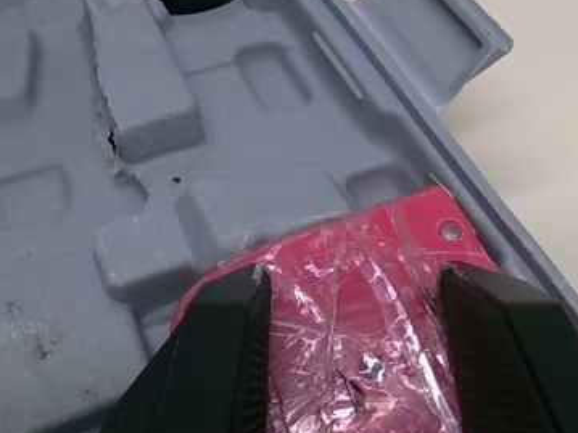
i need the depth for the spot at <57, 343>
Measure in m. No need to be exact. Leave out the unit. 0.11
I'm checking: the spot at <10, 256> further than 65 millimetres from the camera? yes
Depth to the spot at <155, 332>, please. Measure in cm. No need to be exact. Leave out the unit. 12
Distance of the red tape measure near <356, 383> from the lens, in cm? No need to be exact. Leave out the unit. 10
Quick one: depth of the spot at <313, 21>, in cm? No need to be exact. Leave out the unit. 16
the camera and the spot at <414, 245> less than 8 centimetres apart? no
